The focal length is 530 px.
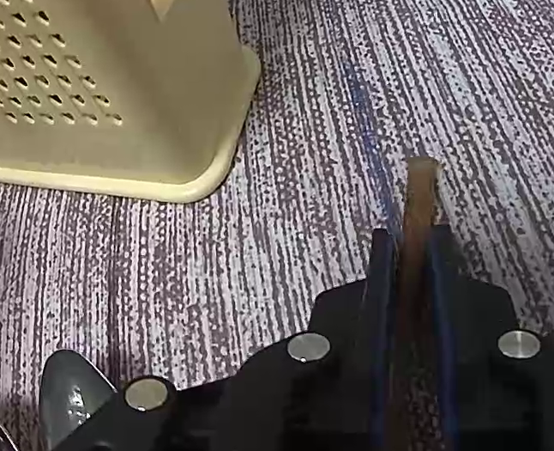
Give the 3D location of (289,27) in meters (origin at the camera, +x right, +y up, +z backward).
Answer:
(0.003, 0.072, -0.185)

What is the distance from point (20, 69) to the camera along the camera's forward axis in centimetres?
12.3

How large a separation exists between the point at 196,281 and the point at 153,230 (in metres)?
0.024

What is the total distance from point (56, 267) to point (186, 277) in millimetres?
50

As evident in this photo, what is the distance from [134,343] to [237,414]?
8.3 centimetres

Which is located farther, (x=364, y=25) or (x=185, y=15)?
(x=364, y=25)

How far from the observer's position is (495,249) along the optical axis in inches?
4.89

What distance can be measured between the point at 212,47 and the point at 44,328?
0.102 meters

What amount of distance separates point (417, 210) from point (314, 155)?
0.038m

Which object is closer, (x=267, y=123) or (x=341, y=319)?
(x=341, y=319)

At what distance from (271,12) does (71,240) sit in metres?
0.112

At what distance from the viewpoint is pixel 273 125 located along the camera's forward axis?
0.540ft

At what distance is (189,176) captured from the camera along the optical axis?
0.156 m

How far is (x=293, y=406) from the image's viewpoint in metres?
0.072

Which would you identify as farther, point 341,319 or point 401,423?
point 401,423

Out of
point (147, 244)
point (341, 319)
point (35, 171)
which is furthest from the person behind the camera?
point (35, 171)

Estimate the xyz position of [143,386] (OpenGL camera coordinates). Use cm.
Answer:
(-2.1, -2.4, -7.5)

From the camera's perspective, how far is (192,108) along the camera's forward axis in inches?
5.64

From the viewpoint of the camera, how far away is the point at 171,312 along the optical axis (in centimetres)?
14.5

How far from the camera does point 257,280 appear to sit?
0.463ft

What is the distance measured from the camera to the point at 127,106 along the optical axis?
127 millimetres

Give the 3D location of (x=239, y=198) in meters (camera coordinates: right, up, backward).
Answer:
(-0.011, 0.008, -0.155)

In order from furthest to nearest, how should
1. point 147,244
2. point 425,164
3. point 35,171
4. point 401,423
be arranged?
point 35,171
point 147,244
point 425,164
point 401,423
